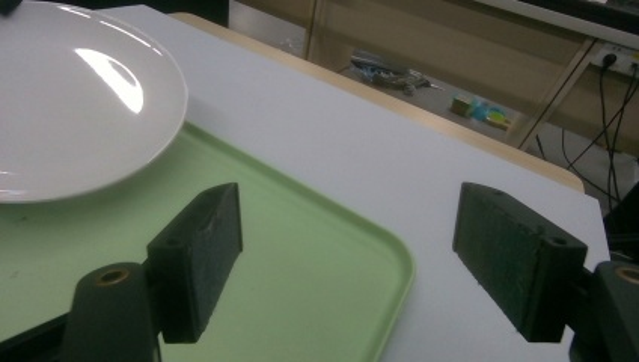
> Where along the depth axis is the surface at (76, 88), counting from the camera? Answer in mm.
292
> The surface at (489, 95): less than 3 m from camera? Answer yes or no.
yes
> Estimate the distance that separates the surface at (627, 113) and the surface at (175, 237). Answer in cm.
183.8
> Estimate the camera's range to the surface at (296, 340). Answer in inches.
8.0
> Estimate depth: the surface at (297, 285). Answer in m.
0.231
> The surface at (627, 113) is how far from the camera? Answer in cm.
133.8
